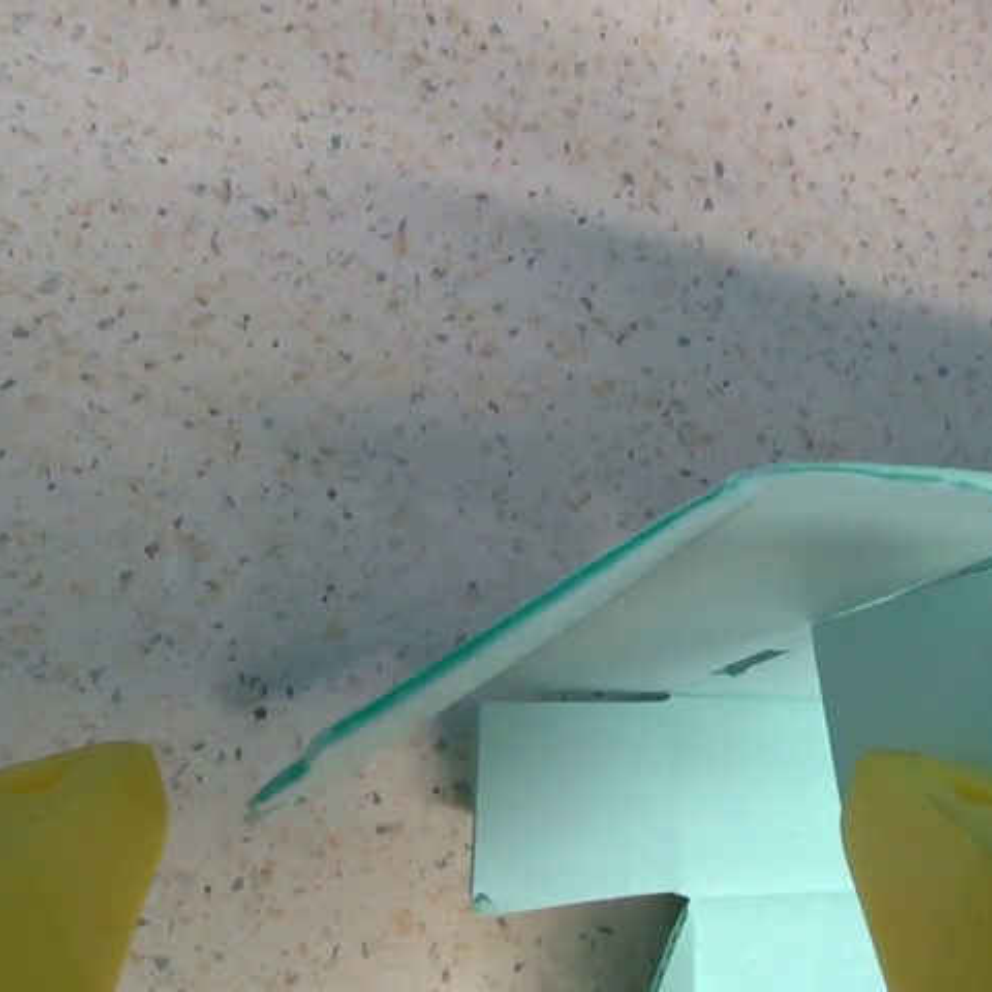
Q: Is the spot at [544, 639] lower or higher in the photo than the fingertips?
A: Higher
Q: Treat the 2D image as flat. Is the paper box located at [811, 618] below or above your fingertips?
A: Above
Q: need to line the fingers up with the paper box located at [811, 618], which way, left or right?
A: Right
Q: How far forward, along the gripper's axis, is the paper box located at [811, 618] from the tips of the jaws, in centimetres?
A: 3.3 centimetres
